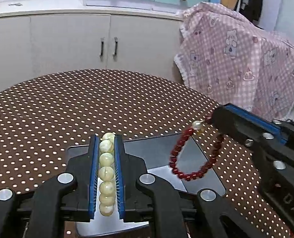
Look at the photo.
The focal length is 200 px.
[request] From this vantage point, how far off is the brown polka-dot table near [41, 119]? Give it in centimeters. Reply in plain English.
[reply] The distance from the camera to the brown polka-dot table near [41, 119] is 28.5 cm.
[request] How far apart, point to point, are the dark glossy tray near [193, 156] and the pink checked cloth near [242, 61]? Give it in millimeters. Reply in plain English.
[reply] The segment joining the dark glossy tray near [193, 156] and the pink checked cloth near [242, 61] has a length of 720 mm.
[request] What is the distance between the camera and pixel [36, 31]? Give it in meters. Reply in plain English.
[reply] Relative to the camera, pixel [36, 31] sits at a depth of 0.715 m.
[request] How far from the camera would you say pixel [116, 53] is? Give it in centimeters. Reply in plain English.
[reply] From the viewpoint of this photo, pixel [116, 53] is 94.5 cm away.
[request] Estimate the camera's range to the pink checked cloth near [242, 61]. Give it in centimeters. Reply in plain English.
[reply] The range from the camera to the pink checked cloth near [242, 61] is 75.9 cm.
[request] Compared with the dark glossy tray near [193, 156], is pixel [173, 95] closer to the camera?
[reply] No
